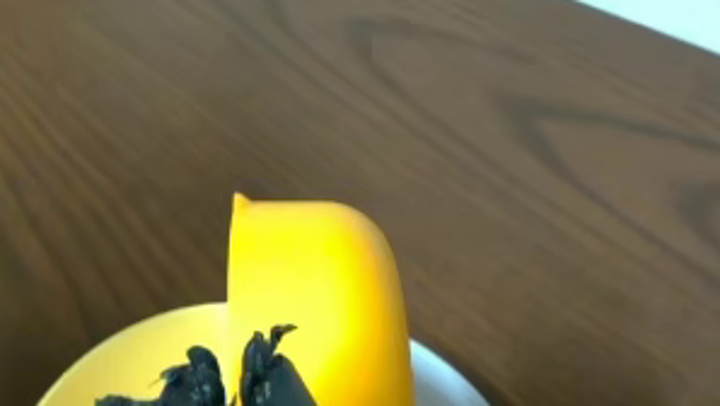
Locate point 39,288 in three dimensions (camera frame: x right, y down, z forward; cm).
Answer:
(-15.1, 4.1, 35.3)

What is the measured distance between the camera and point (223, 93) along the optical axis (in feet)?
1.464

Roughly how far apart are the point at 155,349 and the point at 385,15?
306mm

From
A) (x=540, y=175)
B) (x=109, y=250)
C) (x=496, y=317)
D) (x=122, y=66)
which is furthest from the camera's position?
(x=122, y=66)

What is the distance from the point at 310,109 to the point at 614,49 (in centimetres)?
17.2

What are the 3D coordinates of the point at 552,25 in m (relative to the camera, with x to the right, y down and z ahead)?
(0.109, -0.104, 0.479)

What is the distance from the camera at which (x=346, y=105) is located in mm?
437

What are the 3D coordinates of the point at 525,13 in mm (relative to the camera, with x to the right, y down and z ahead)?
(97, -115, 489)

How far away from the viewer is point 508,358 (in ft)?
1.091

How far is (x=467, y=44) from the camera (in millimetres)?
469

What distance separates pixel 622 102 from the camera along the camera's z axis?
0.434 m

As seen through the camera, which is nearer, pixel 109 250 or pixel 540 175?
pixel 109 250

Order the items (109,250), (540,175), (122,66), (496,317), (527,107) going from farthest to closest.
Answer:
(122,66) > (527,107) > (540,175) > (109,250) > (496,317)

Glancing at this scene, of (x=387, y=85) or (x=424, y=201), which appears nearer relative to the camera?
(x=424, y=201)

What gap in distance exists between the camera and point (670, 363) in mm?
332

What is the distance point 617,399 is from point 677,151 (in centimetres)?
14.4

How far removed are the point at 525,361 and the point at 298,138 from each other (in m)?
0.162

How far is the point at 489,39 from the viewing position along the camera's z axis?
47.2cm

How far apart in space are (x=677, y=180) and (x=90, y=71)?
32.6 centimetres

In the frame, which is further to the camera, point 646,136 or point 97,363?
point 646,136

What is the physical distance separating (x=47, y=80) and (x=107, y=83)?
0.131 ft

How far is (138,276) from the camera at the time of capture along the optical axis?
1.178 feet

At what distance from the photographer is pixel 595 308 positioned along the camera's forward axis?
1.144 ft
